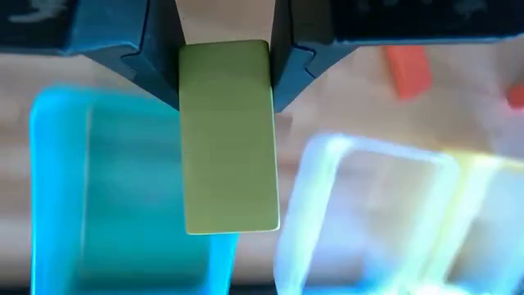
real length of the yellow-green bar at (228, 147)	0.059 m
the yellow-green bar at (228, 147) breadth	0.028 m
